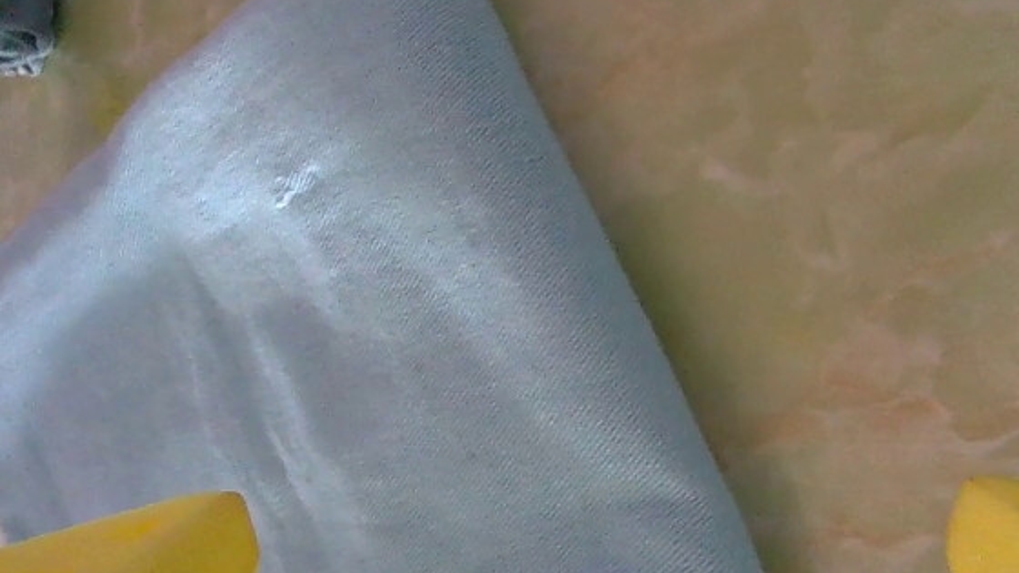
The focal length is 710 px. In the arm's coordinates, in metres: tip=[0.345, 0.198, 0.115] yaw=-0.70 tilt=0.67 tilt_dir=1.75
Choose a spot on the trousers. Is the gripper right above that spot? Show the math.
Trousers: at (366, 388)
Going straight down, the gripper lands at: (802, 375)
Gap right in the image ≈ -0.110 m
Gap up in the image ≈ -0.005 m
Image right, in the arm's axes = (cos(yaw), sin(yaw)) = (cos(-0.70), sin(-0.70)) = (0.765, -0.644)
Image up, in the arm's axes = (-sin(yaw), cos(yaw)) = (0.644, 0.765)
Move = gap right * image right + gap up * image up = -0.110 * (0.765, -0.644) + (-0.005) * (0.644, 0.765) = (-0.087, 0.067) m
Target = tip + move = (0.345, 0.198) + (-0.087, 0.067) = (0.258, 0.265) m
Length of the move = sqrt((-0.087)^2 + 0.067^2) = 0.110 m
Lined up (within 0.02 m)? 0.110 >= 0.02, so no
